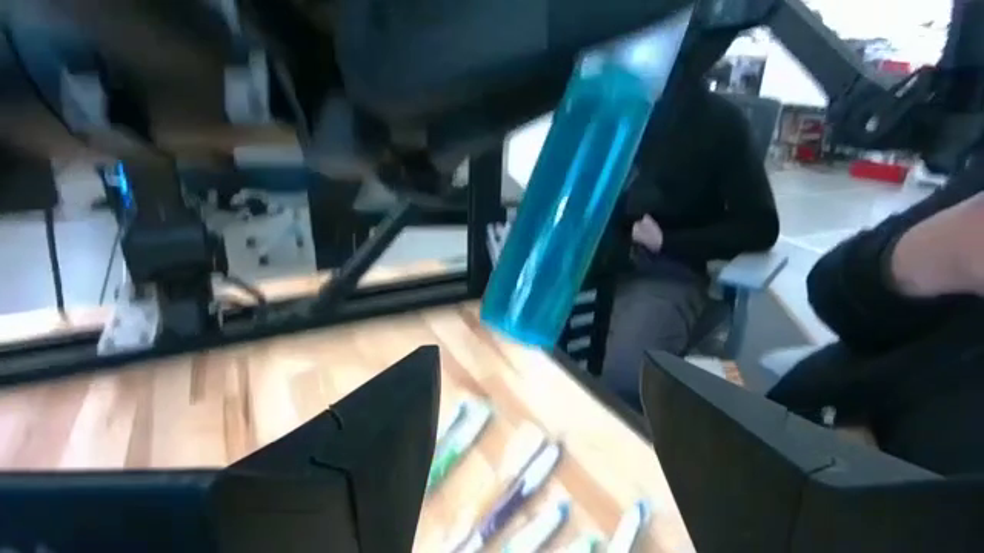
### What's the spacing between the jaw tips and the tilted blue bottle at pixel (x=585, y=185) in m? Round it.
0.04 meters

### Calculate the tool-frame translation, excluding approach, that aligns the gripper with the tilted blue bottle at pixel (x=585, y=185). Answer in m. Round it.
0.01 meters right, 0.04 meters up

